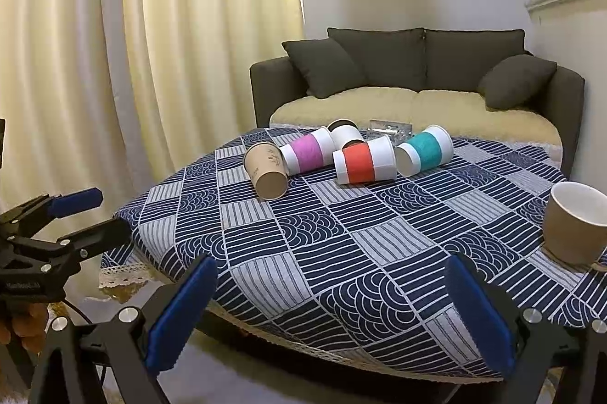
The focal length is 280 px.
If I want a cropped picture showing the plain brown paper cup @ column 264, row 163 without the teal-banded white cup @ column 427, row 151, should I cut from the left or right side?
right
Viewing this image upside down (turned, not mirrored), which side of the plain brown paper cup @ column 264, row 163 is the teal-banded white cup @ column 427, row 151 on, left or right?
left
